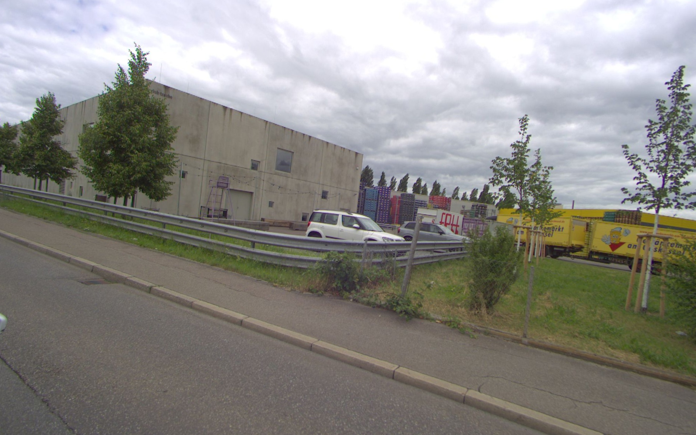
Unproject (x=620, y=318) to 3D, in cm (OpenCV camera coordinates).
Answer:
(579, 207, 770)

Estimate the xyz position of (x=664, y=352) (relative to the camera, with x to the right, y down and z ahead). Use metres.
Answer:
(4.94, 2.02, 5.62)

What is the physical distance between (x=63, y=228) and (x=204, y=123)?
12862 millimetres

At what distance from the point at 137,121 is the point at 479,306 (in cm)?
1479

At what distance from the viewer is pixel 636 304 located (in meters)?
9.43

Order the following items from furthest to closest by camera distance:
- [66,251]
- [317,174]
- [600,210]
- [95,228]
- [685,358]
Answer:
[600,210] > [317,174] > [95,228] > [66,251] > [685,358]

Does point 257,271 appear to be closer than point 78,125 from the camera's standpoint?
Yes

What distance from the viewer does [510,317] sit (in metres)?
7.06

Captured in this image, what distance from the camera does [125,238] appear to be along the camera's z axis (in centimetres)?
1081

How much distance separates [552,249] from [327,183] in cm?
2192

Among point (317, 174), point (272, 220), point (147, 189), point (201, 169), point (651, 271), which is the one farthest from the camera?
point (317, 174)

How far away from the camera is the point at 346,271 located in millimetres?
6885

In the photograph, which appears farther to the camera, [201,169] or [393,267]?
[201,169]

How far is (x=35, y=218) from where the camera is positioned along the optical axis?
14.3m

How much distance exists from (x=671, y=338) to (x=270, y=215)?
24.8 meters

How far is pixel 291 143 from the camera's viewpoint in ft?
95.7

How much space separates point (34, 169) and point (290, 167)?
16.1 meters

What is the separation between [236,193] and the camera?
26026 millimetres

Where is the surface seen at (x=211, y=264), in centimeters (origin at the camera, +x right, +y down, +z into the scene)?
(-315, 105, 837)

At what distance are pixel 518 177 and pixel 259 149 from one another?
19510mm

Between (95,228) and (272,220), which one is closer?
(95,228)

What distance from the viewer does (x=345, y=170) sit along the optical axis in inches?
1359

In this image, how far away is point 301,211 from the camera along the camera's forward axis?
100ft
